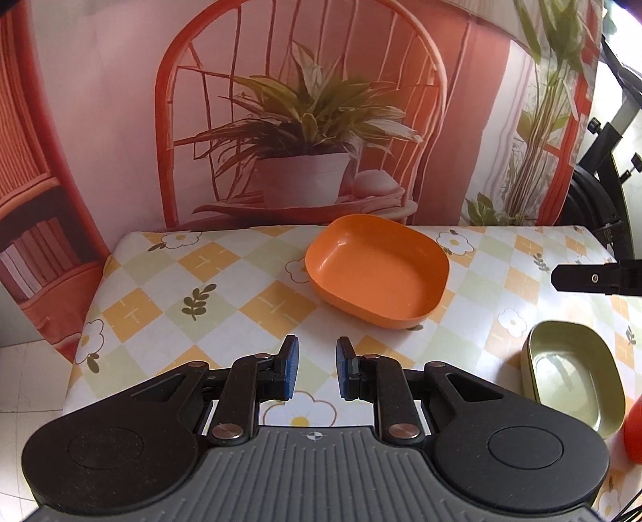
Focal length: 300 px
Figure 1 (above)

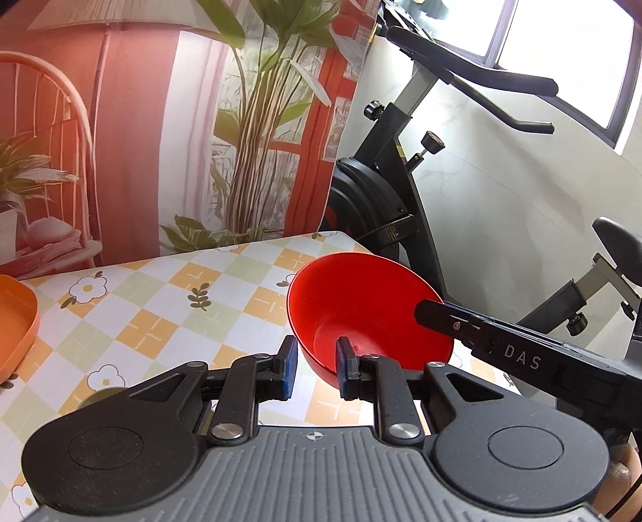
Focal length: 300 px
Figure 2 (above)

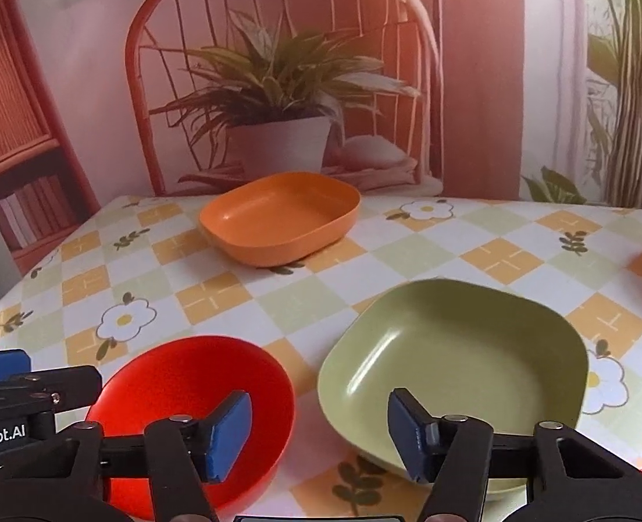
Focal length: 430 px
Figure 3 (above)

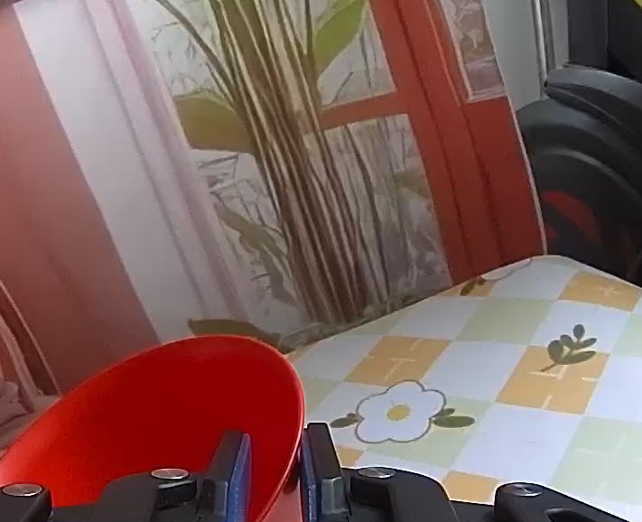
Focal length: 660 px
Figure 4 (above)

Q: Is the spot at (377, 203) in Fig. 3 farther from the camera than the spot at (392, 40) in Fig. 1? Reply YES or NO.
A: YES
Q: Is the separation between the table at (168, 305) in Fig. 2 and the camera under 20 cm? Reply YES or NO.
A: NO
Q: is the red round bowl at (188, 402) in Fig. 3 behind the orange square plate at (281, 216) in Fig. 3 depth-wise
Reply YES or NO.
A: NO
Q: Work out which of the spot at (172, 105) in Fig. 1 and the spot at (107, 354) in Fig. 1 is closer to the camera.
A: spot at (107, 354) in Fig. 1
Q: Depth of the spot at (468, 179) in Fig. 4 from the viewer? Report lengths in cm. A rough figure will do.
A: 64
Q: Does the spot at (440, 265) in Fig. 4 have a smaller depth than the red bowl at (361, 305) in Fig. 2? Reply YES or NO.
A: NO
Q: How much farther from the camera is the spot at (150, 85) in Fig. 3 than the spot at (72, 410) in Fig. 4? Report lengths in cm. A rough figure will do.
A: 33
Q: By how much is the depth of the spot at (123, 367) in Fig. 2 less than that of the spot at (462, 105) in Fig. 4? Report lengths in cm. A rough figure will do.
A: 36
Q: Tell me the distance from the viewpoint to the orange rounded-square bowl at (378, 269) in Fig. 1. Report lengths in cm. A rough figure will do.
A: 34
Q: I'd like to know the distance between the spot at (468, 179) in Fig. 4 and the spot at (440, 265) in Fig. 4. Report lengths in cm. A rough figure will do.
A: 9
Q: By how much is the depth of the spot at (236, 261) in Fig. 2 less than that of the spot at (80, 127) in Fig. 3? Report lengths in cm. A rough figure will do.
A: 13
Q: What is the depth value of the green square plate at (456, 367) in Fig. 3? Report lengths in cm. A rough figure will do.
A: 27
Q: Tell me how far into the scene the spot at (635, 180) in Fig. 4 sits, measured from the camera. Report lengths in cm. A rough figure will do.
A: 64
